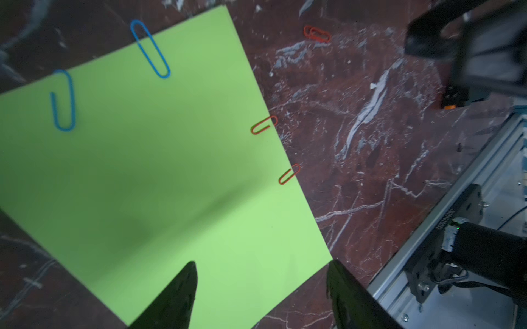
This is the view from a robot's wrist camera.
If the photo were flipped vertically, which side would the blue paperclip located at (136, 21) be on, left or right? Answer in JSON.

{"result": "left"}

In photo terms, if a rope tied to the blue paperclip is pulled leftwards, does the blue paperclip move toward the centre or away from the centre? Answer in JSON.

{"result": "away from the centre"}

